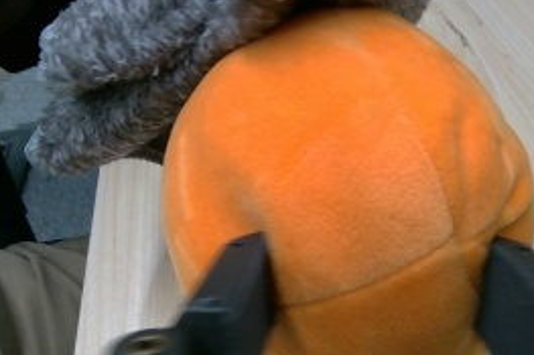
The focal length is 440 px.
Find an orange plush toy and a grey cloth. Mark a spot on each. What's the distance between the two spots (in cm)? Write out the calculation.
Orange plush toy: pixel (344, 149), depth ≈ 8.7 cm
Grey cloth: pixel (135, 45), depth ≈ 13.2 cm
Offset across the image ≈ 7.4 cm
Depth offset = 13.2 - 8.7 = 4.5 cm
Total distance = sqrt(offset across the image^2 + depth offset^2) = sqrt(7.4^2 + 4.5^2) = 8.7 cm
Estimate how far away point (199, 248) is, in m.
0.098
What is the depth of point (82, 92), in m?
0.149
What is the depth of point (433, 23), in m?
0.357
